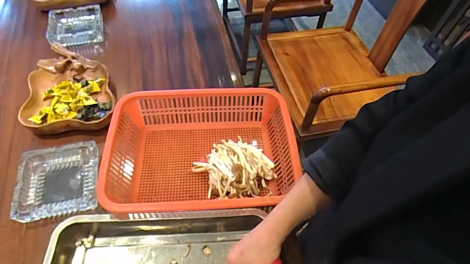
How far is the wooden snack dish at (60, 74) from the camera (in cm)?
76.0
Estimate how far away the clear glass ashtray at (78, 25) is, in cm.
90.3
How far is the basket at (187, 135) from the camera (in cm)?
61.7
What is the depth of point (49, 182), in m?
0.583
